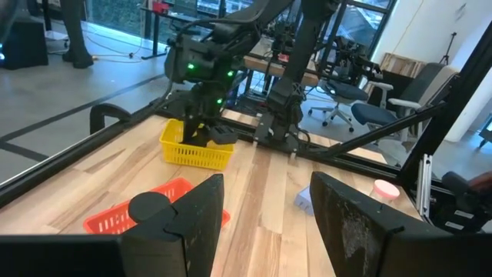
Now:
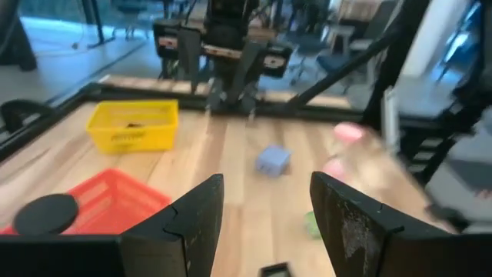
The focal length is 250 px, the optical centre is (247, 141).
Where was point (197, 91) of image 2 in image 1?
[245, 122]
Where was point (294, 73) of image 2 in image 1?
[327, 115]
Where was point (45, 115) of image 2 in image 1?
[123, 121]
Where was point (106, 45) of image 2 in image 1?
[157, 59]
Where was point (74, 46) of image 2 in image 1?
[130, 55]
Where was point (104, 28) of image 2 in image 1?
[159, 43]
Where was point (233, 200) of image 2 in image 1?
[274, 228]
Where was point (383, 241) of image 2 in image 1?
on the gripper
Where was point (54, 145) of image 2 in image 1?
[127, 147]
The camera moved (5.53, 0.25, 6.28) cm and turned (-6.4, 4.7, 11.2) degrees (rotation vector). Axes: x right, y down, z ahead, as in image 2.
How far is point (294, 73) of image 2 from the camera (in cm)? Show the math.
Same point in image 1: (327, 115)
Lens distortion: small
Without the rotation = (327, 115) rotated by (6.4, -4.7, -11.2) degrees = (297, 74)
Parallax in x = 297 - 294 = 3 px, too small to triangulate
Depth by eye ≈ 347.2 cm
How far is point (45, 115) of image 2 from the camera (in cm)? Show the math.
Same point in image 1: (123, 121)
Lens distortion: small
Without the rotation = (123, 121) rotated by (6.4, -4.7, -11.2) degrees = (91, 119)
Parallax in x = 91 - 45 = 46 px
Pixels from centre = 91 - 247 = -156 px
Depth = (focal length * move right - pixels from centre * move ahead) / parallax = (250 * 5.53 - (-156) * 6.28) / 46 = (1382.5 - (-979.68)) / 46 = 2362.18 / 46 = 51.4 cm
